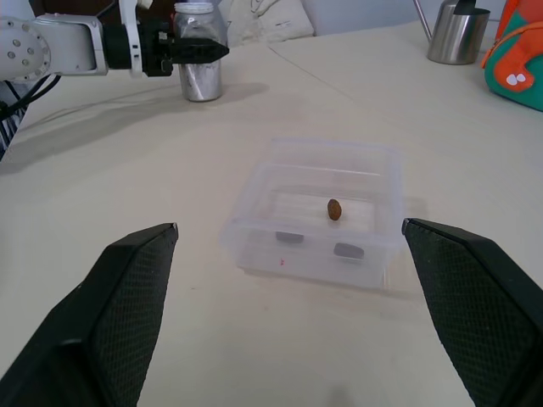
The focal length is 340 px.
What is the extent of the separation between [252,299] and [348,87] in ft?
1.213

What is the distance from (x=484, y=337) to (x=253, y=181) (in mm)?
231

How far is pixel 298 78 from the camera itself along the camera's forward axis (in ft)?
1.660

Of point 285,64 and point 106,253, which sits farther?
point 285,64

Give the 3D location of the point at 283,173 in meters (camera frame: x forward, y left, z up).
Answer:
(0.295, -0.014, 0.024)

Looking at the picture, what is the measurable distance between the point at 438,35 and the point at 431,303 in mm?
585

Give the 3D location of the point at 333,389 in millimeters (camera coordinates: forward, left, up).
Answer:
(148, -29, -85)

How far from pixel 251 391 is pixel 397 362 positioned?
68 millimetres

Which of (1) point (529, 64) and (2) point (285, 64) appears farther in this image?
(2) point (285, 64)

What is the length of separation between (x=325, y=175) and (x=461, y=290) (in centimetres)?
21.8

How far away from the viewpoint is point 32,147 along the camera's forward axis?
36.2 cm

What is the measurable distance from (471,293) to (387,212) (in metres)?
0.186

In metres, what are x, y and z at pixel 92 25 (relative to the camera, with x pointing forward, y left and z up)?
(0.334, 0.177, 0.176)

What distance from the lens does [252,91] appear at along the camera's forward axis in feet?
1.549

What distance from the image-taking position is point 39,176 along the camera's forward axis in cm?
31.4

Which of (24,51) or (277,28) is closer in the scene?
(24,51)

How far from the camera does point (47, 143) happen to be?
0.366 m

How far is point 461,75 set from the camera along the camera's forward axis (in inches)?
19.53

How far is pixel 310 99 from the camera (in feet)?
1.443

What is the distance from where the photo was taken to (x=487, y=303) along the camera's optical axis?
0.065m

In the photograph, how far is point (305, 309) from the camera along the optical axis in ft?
0.620

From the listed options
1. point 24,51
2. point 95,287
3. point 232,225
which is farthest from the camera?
point 24,51

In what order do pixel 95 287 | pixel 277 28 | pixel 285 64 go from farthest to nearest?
pixel 277 28, pixel 285 64, pixel 95 287
